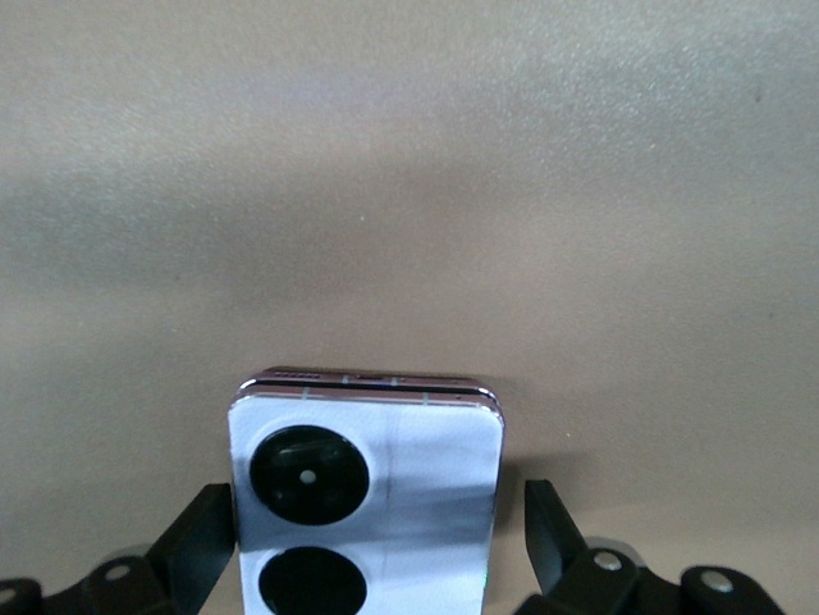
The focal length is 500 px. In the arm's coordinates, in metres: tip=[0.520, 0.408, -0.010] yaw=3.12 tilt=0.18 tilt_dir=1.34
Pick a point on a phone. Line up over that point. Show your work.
Phone: at (365, 473)
Going straight down, the gripper lands at: (379, 490)
Error right in the image ≈ -0.001 m
Error up in the image ≈ 0.028 m
Image right, in the arm's axes = (cos(yaw), sin(yaw)) = (cos(3.12), sin(3.12)) = (-1.000, 0.022)
Image up, in the arm's axes = (-sin(yaw), cos(yaw)) = (-0.022, -1.000)
Move = error right · image right + error up · image up = -0.001 · (-1.000, 0.022) + 0.028 · (-0.022, -1.000) = (0.000, -0.028) m
New position = tip + move = (0.520, 0.408) + (0.000, -0.028) = (0.520, 0.380) m
Length of the move = √(0.000² + (-0.028)²) = 0.028 m
Lined up to begin with (within 0.02 m)? 0.028 ≥ 0.02, so no
